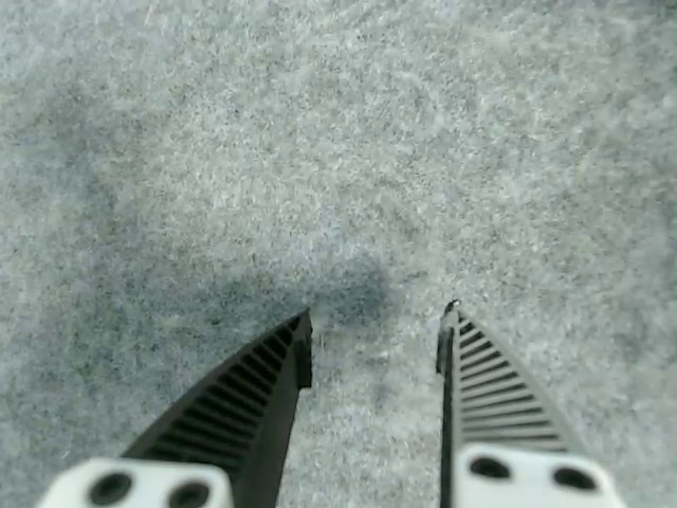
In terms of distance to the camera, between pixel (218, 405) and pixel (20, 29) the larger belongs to pixel (20, 29).
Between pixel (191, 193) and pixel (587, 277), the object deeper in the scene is pixel (191, 193).
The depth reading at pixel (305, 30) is 15.9cm.
